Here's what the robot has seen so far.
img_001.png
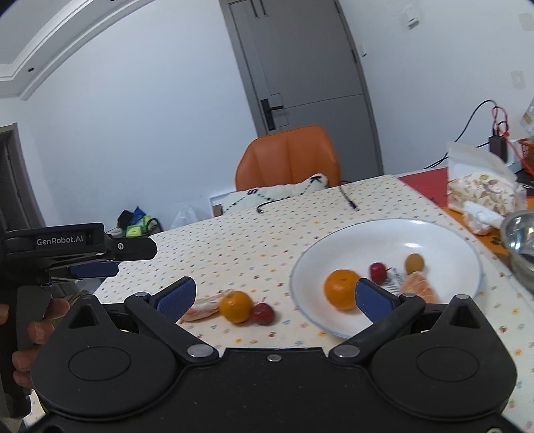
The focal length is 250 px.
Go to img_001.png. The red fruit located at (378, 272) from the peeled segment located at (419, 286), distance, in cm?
5.5 centimeters
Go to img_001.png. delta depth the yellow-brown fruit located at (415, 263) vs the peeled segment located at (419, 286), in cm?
3.7 centimeters
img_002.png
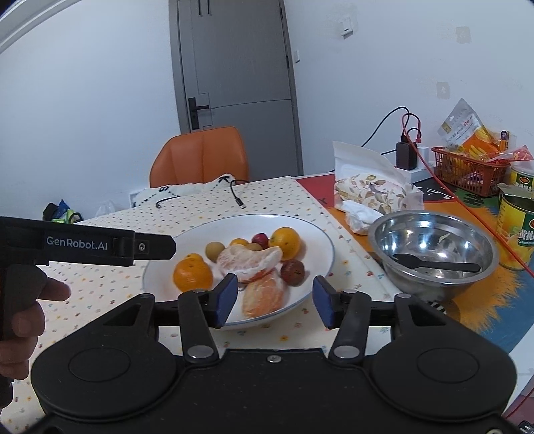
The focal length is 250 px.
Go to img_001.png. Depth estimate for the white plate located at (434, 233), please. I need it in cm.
26.5 centimeters
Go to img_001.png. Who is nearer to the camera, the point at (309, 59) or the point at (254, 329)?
the point at (254, 329)
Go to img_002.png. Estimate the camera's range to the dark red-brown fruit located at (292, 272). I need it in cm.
24.5 centimeters
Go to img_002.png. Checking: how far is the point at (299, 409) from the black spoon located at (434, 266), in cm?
25.6 centimeters
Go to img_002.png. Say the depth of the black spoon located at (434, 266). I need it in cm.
23.0 centimeters
